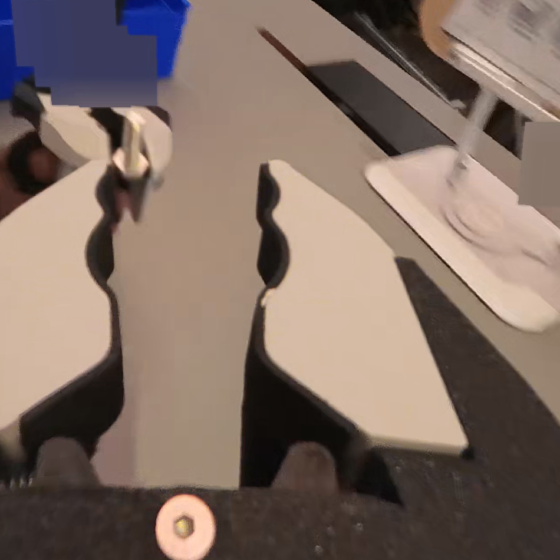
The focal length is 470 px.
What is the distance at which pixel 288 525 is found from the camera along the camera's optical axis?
56 millimetres

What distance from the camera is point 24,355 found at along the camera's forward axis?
0.223ft

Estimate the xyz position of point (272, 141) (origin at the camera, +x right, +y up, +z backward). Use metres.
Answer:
(-0.013, 0.173, -0.568)

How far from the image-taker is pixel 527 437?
74 mm

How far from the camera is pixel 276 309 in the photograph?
8.3 cm

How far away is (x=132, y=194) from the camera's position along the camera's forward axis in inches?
10.02

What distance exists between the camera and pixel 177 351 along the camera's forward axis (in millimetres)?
378

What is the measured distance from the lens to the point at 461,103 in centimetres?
226.4

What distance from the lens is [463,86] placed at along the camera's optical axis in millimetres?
2415

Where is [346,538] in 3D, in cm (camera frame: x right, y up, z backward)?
(0.6, -2.5, -5.6)

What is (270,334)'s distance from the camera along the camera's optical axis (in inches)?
3.12
